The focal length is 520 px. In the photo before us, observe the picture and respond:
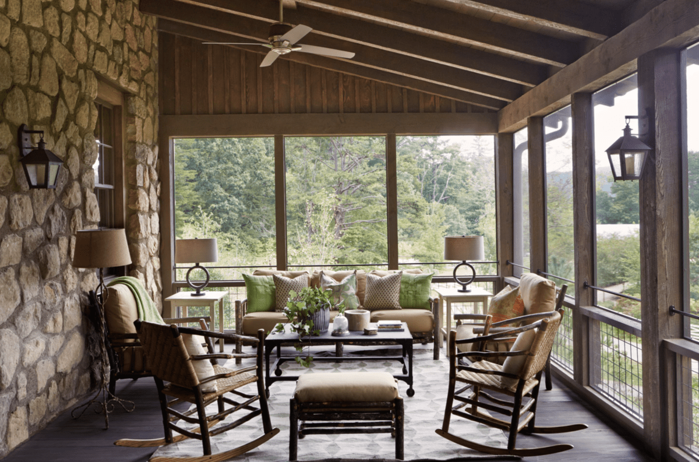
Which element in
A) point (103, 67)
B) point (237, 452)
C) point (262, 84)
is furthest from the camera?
point (262, 84)

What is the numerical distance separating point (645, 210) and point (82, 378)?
4.50 metres

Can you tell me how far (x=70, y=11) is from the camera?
4.32 meters

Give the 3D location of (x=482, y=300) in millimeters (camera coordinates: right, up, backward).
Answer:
(1490, -776, -5863)

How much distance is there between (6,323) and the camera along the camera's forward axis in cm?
343

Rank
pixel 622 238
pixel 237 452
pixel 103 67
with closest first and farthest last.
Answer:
pixel 237 452 → pixel 622 238 → pixel 103 67

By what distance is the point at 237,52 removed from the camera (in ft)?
21.5

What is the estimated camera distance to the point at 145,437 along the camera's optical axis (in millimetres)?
3619

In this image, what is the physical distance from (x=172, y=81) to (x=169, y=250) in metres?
2.14

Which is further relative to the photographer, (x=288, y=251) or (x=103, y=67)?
(x=288, y=251)

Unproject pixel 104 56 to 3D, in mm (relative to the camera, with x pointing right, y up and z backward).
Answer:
(-2306, 1645, -4930)

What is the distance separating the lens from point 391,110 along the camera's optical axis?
21.9 feet

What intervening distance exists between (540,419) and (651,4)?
291cm

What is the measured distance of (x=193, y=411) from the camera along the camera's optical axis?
11.5 ft

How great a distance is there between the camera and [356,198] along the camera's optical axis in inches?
298

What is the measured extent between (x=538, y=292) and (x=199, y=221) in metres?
4.35

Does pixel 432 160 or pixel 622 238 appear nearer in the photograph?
pixel 622 238

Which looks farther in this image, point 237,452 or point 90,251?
point 90,251

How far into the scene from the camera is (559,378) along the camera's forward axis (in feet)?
15.9

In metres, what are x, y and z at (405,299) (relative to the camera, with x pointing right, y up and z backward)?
(0.65, -0.80, -6.09)

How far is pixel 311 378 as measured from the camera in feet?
11.2

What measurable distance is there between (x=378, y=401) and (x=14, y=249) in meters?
2.62

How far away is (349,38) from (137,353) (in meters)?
3.51
